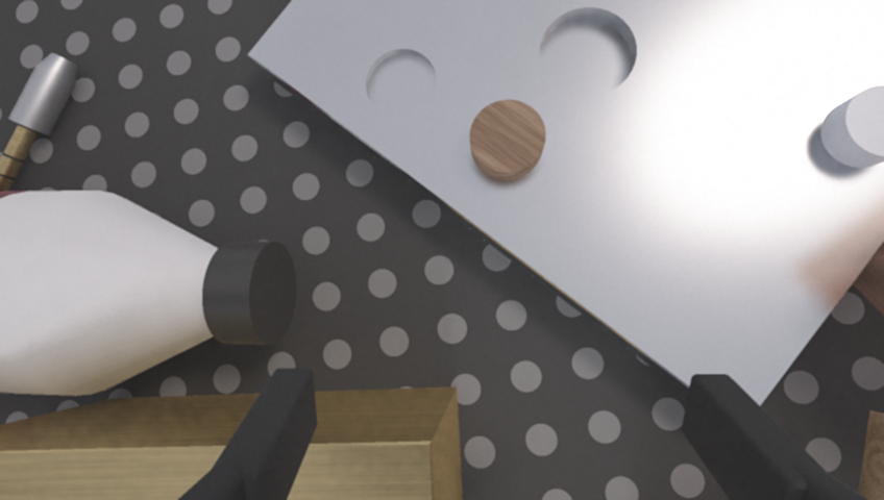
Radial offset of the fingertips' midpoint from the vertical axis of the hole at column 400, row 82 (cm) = 9.7 cm
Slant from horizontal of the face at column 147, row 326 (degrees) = 42°
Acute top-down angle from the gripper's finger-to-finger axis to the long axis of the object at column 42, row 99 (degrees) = 67°
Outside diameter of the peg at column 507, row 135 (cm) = 2.3 cm
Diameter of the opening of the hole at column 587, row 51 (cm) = 3.1 cm
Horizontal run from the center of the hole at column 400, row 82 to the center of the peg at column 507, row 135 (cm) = 4.1 cm
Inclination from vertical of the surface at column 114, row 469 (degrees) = 90°
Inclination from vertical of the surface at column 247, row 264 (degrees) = 61°
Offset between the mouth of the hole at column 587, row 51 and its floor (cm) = 0.6 cm
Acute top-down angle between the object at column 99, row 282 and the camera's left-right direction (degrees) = 1°
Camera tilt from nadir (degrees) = 9°
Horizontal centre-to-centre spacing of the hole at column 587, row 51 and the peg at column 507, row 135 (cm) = 4.0 cm
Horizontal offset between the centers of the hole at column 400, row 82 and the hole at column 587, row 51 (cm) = 6.1 cm
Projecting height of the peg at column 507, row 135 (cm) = 0.8 cm
